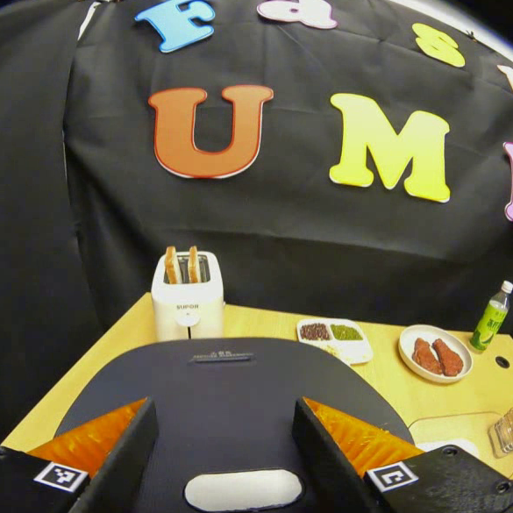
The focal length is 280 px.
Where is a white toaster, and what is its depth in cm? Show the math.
Pixel: (187, 302)
Endpoints: (152, 294), (223, 290)
Size in the image = sqrt((223 - 152)^2 + (294 - 290)^2) = 71 px
Physical size: about 10.9 cm
Distance = focal length * physical size / size in the image = 280 * 10.9 / 71 = 43.0 cm
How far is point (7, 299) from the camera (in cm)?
56.2
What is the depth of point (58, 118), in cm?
53.6
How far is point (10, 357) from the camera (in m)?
0.579
